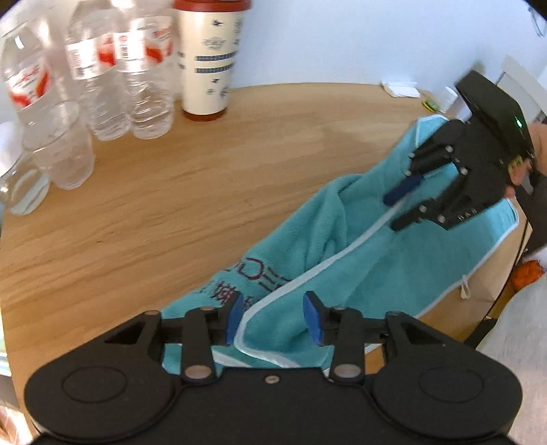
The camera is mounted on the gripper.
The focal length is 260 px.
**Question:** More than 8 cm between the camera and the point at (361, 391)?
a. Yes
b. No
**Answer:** b

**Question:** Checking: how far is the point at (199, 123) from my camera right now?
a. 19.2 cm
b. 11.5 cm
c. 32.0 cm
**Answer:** c

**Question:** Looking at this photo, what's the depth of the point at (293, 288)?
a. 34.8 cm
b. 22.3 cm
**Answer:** b

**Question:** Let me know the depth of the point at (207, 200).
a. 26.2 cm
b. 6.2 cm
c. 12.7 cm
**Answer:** a

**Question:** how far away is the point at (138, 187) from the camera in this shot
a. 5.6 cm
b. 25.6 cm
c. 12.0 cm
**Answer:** b

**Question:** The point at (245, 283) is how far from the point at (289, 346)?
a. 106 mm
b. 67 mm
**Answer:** b

